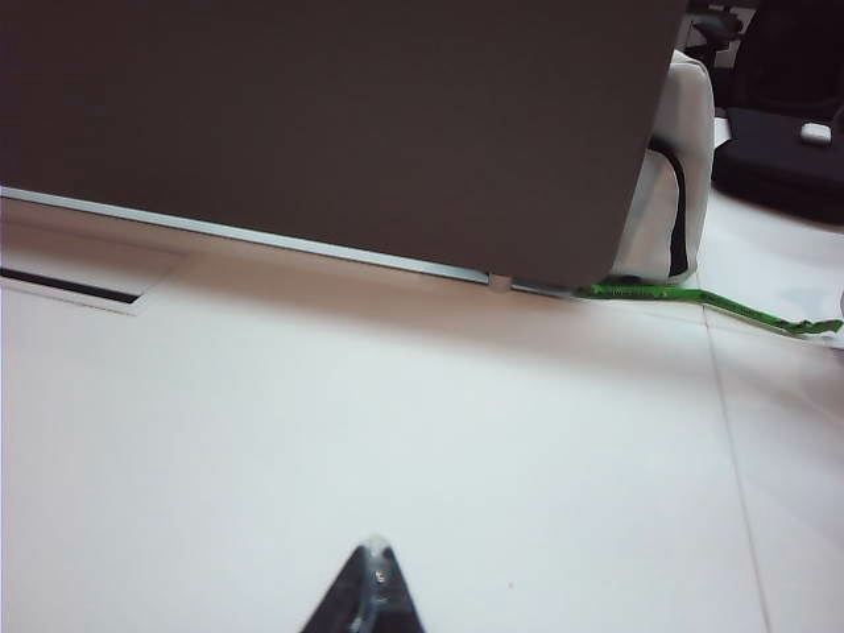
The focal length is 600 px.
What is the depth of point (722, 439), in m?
0.460
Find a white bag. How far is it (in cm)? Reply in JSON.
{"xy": [663, 227], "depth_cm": 59.9}
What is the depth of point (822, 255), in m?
0.720
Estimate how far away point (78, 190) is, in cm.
64.9
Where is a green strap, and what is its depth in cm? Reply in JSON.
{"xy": [646, 293], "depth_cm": 61.2}
